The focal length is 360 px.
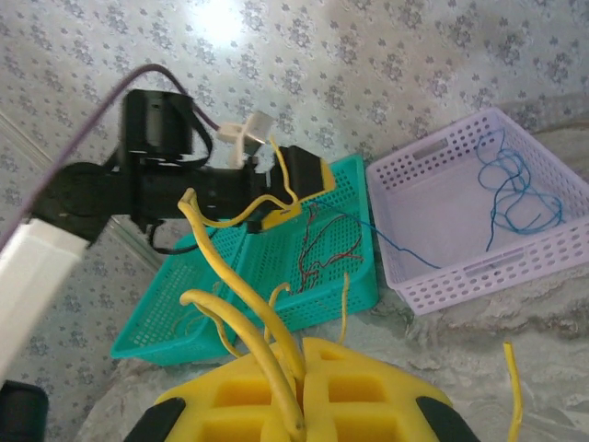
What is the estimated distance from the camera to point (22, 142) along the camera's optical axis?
872 millimetres

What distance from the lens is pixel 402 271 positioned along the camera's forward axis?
563mm

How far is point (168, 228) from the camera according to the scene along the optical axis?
101.1cm

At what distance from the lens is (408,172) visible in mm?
716

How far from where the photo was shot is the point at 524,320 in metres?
0.421

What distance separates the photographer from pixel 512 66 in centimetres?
59.5

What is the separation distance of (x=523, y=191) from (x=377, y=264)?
0.254 m

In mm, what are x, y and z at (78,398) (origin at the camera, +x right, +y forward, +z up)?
(-501, 820, -408)

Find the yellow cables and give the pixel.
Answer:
[248,294]

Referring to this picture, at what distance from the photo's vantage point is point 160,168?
14.03 inches

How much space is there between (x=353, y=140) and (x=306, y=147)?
10.0 cm

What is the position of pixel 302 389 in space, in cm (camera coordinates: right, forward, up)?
(0.1, 6.8, -3.2)

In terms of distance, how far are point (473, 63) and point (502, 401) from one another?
51.8cm

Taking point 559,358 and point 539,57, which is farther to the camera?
point 539,57

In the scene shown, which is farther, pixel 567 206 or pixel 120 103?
pixel 120 103

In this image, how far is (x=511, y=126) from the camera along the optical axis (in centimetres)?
57.4

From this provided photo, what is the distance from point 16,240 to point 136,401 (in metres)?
0.542

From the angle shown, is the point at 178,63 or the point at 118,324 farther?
the point at 118,324
